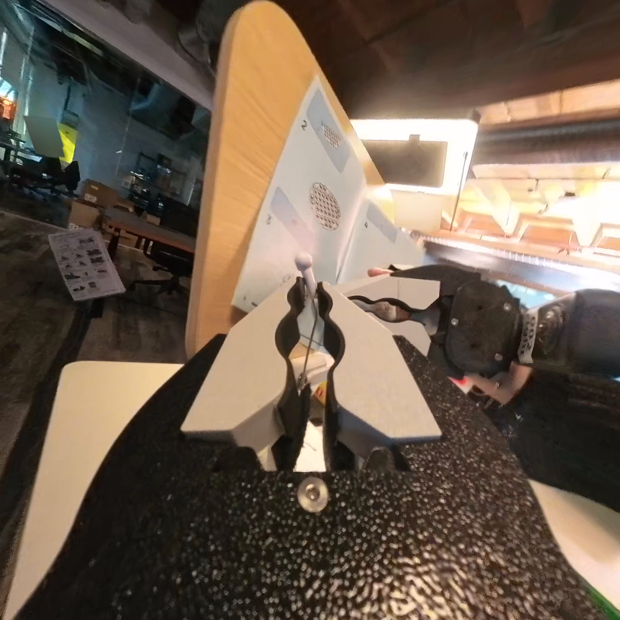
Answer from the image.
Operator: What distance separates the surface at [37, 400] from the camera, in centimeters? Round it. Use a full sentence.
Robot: The camera is separated from the surface at [37, 400] by 114 cm.
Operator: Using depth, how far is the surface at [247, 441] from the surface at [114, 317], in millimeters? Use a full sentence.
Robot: distance from the surface at [247, 441] to the surface at [114, 317] is roughly 2468 mm
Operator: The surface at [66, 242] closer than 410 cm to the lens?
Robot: yes
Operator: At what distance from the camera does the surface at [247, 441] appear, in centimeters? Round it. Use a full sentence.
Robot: The surface at [247, 441] appears at a camera distance of 6 cm.
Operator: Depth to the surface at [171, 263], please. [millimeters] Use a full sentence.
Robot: Seen from the camera, the surface at [171, 263] lies at a depth of 2543 mm.
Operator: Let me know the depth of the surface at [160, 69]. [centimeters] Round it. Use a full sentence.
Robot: From the lens, the surface at [160, 69] is about 359 cm away.
